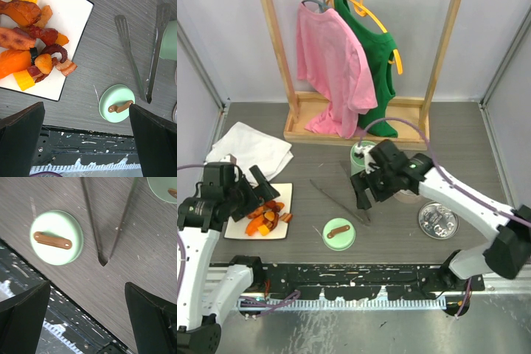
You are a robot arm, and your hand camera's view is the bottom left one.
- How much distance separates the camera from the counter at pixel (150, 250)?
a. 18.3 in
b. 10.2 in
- b.
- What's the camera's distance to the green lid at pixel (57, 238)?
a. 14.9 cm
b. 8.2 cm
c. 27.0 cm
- c.
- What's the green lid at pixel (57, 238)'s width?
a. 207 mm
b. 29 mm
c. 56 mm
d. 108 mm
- d.
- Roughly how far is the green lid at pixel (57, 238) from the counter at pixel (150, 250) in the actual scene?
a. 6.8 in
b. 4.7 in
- a.
